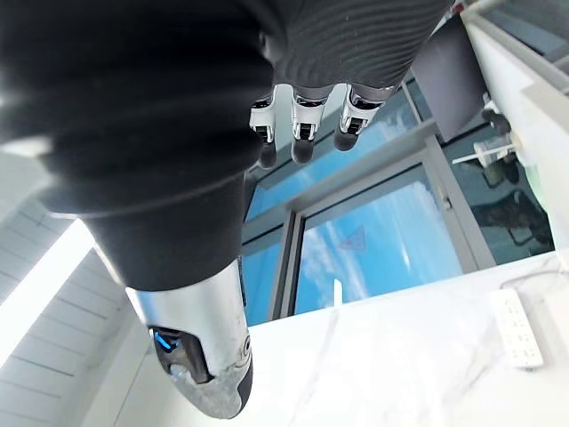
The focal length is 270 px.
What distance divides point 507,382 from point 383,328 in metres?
0.32

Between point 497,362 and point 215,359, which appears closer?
point 215,359

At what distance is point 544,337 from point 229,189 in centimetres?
94.9

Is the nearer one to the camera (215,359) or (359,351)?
(215,359)

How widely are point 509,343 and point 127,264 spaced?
94.9 cm

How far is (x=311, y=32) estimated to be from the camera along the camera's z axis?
0.07 m

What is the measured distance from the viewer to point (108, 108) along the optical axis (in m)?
0.05

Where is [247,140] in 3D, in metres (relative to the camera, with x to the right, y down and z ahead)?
(-0.007, -0.019, 0.061)

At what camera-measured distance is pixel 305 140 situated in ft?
0.58

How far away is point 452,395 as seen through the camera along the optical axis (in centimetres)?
67.5

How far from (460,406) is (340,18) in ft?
2.92

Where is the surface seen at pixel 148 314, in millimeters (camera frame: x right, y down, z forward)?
(-32, 23, 67)

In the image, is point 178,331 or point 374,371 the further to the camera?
point 374,371

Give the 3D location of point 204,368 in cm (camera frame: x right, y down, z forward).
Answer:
(-2.0, 3.9, 7.2)

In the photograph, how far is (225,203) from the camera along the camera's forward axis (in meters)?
0.06

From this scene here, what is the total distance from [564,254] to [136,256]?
3.495 feet

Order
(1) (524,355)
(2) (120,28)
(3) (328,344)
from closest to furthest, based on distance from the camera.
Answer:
(2) (120,28) < (1) (524,355) < (3) (328,344)

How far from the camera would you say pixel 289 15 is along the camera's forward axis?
6.1 centimetres

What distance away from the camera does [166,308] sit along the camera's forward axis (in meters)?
0.07

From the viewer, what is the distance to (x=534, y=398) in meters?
0.61

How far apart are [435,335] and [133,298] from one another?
930mm

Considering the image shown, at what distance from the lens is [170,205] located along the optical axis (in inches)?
2.28

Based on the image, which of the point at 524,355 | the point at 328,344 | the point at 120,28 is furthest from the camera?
the point at 328,344
